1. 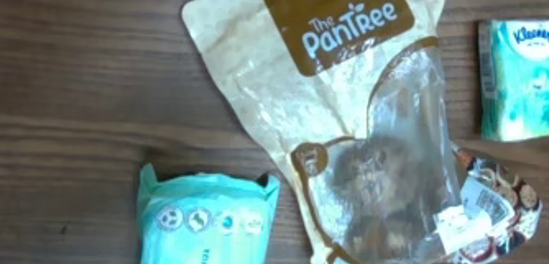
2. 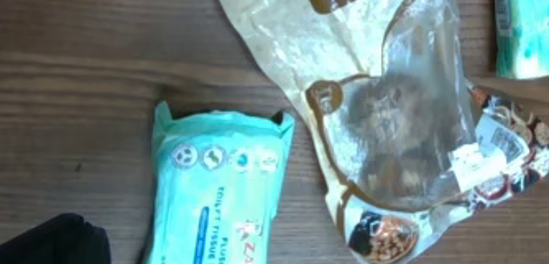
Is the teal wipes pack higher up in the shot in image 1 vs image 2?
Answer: No.
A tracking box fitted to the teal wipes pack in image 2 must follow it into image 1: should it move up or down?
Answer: Down.
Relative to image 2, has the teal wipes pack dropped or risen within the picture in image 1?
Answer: Dropped.
